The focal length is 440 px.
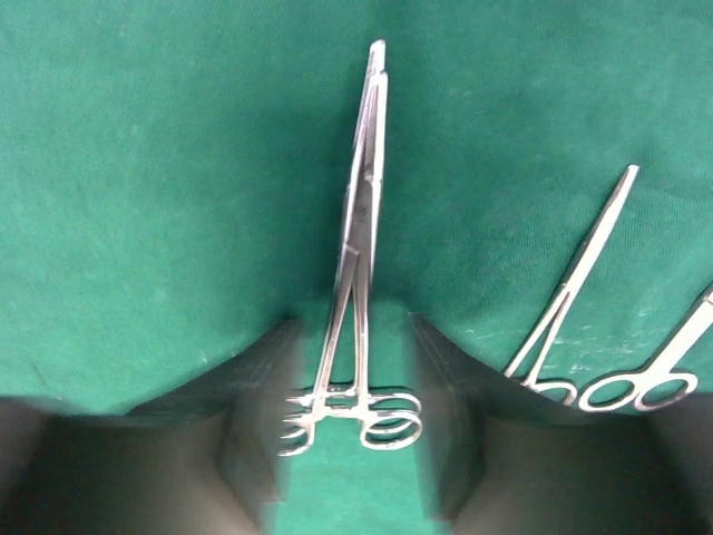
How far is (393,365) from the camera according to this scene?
165mm

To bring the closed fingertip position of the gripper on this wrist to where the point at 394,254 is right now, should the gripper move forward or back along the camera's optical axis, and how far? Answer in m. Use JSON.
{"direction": "back", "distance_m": 0.019}

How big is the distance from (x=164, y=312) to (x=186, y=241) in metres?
0.03

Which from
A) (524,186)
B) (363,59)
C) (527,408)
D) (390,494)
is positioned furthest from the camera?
(390,494)

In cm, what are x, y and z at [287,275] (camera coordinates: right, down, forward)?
(-2.0, 0.3, 13.2)

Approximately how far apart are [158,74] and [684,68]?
0.12m

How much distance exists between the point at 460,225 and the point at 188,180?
0.07 metres

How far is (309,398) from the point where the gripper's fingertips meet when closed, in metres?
0.04

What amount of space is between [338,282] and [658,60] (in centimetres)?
9.8

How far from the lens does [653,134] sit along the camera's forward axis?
0.366 ft

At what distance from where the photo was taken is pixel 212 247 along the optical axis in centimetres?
12.3

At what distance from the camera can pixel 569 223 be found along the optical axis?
128 millimetres

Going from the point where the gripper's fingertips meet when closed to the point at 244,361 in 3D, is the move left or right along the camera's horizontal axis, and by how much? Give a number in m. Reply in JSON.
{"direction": "left", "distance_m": 0.022}

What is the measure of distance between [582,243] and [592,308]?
0.03 metres

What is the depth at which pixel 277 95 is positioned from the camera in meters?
0.10

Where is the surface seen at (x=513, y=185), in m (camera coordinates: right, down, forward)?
(0.043, -0.022, 0.118)

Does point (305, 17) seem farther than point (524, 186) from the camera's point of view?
No

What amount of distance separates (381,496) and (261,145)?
0.682 feet

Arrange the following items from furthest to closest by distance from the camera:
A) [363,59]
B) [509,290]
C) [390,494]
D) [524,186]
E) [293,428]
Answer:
[390,494], [293,428], [509,290], [524,186], [363,59]

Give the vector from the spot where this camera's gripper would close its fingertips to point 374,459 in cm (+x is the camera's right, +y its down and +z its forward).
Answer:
(1.3, 7.4, 6.1)

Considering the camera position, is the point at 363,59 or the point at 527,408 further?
the point at 363,59

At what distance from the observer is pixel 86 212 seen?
0.11 metres

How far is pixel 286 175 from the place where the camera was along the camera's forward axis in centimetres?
11.1

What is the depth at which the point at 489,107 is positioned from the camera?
104 millimetres

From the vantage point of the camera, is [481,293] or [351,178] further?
[481,293]

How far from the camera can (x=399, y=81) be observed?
0.10m

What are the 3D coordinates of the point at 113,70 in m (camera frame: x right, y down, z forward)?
(-0.051, -0.041, 0.091)
